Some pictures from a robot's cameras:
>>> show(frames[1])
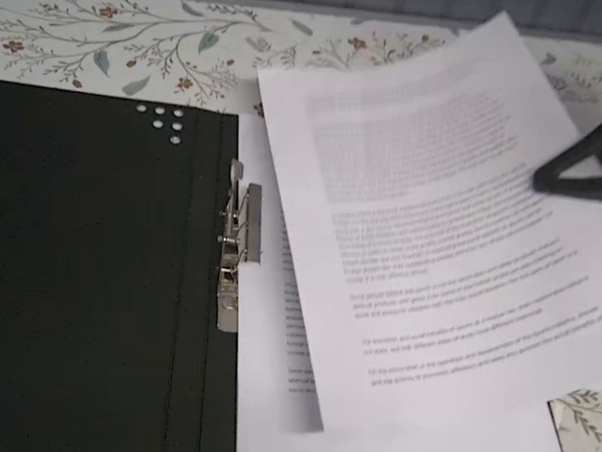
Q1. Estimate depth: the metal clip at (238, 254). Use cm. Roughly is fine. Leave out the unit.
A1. 42

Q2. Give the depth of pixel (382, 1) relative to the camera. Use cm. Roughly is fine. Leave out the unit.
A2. 70

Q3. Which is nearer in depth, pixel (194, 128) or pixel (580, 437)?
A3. pixel (580, 437)

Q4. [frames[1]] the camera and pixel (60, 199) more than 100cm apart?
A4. No

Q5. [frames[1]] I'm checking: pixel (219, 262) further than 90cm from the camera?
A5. No

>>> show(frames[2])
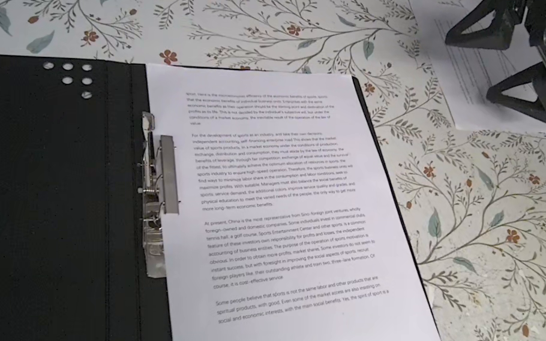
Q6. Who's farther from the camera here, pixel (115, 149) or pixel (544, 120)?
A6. pixel (544, 120)

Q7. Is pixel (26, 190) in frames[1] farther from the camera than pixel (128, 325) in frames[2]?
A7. Yes

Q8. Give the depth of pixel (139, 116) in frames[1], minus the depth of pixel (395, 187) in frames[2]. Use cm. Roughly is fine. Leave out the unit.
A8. 10

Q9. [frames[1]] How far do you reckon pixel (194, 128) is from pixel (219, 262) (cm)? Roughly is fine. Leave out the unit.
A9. 13

